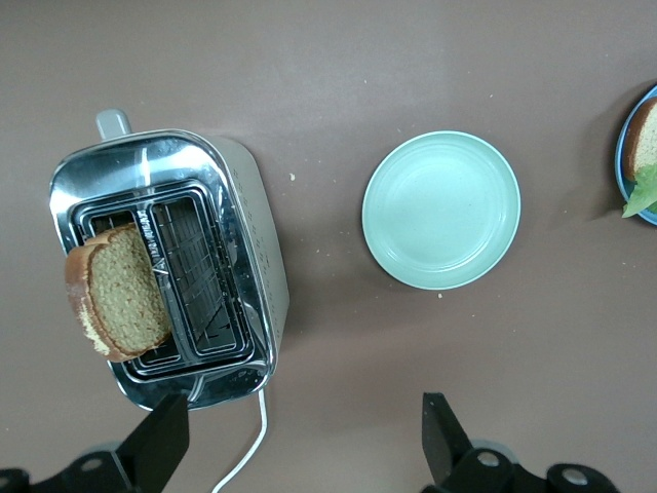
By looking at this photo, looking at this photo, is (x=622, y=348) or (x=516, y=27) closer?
(x=516, y=27)

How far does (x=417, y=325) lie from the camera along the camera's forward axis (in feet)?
1.821

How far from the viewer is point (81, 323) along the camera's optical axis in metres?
0.291

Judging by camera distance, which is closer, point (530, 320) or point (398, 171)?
point (398, 171)

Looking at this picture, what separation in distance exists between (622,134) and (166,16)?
1.838ft

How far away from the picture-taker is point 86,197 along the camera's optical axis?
318 millimetres

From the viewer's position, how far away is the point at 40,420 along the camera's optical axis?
56.8cm

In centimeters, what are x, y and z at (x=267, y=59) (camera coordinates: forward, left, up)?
(46.8, 7.6, 22.7)

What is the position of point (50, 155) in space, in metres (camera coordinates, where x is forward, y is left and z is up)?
(0.484, 0.345, 0.117)

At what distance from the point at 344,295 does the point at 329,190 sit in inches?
5.61

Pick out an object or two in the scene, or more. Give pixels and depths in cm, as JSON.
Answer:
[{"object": "toaster", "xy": [247, 236], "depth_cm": 33.6}]

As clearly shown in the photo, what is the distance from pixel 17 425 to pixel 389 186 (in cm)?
62.4

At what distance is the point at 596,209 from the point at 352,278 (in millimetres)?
338

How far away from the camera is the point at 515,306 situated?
554mm

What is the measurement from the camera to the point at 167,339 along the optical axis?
36.1cm

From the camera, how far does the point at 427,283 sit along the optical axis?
0.524m

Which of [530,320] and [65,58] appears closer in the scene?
[65,58]

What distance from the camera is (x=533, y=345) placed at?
569mm
